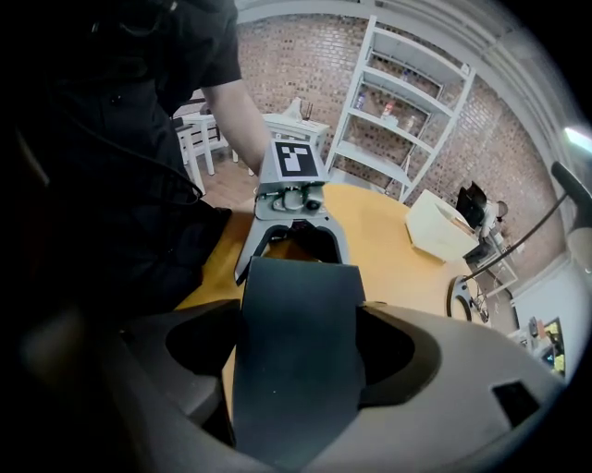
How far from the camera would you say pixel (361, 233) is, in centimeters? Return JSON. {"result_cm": 33.5}
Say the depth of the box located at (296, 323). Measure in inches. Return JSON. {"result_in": 4.5}
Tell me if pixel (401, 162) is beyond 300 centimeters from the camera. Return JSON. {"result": false}
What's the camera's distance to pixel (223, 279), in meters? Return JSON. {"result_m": 0.217}
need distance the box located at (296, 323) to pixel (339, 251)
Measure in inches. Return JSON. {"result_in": 5.2}
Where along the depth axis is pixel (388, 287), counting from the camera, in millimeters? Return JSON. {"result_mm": 246}
